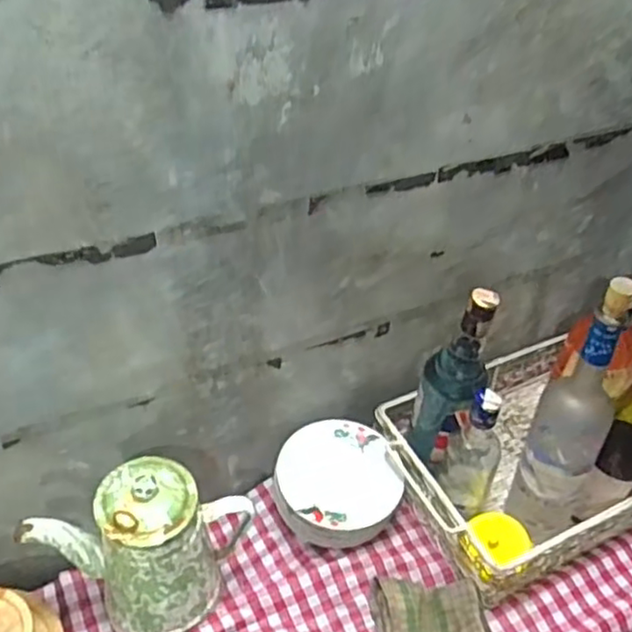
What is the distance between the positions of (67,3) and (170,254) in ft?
0.741

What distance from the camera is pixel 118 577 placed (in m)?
0.673

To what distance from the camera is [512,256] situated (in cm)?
84.1

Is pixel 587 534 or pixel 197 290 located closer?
pixel 197 290

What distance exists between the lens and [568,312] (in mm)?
976

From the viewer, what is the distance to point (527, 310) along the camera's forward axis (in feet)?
3.096

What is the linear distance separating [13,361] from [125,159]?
8.41 inches

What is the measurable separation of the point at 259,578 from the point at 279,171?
48.2 cm

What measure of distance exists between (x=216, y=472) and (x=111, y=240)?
1.245 ft

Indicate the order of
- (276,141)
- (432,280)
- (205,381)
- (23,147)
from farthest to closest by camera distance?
(432,280), (205,381), (276,141), (23,147)

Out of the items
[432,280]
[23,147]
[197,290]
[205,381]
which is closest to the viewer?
[23,147]

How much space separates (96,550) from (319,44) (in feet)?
1.740

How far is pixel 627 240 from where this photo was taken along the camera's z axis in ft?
3.154

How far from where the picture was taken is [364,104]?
1.942 ft

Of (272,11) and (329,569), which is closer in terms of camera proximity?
(272,11)

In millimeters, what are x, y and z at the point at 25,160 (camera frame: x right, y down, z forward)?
(-213, -114, 485)

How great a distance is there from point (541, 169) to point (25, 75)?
555 mm

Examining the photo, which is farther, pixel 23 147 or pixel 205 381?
pixel 205 381

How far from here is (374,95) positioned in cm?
59.1

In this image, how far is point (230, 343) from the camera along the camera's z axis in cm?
70.4

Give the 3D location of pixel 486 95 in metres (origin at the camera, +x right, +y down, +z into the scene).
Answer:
(0.168, -0.218, 0.652)

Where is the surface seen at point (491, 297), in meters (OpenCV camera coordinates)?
(0.182, -0.020, 0.687)

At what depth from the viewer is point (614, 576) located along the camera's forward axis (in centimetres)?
78.9
